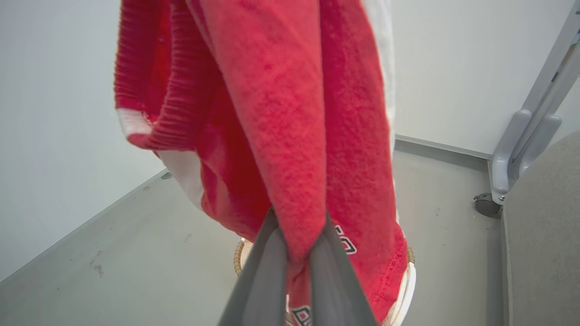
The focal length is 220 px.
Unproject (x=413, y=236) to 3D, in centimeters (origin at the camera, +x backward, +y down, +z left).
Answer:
(-57.2, 19.3, -32.6)

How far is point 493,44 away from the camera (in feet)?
1.758

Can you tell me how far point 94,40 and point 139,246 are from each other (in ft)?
1.809

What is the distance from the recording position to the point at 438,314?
1.422 ft

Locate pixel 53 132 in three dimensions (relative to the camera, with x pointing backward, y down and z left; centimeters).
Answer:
(-52.0, -7.2, 57.7)

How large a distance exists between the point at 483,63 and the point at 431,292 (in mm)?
590

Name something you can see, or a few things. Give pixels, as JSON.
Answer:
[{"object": "basket", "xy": [236, 258]}]

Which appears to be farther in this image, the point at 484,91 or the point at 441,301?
the point at 484,91

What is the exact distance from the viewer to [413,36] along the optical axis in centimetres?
61.8

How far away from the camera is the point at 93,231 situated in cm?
68.8

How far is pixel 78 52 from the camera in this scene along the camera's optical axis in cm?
50.5

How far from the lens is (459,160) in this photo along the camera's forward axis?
77.4 cm

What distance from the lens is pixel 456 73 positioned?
612mm

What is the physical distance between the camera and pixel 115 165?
656 mm

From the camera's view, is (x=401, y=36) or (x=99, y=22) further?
(x=401, y=36)

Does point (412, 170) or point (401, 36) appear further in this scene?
point (412, 170)

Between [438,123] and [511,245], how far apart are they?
0.426 meters

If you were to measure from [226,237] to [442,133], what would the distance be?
29.64 inches
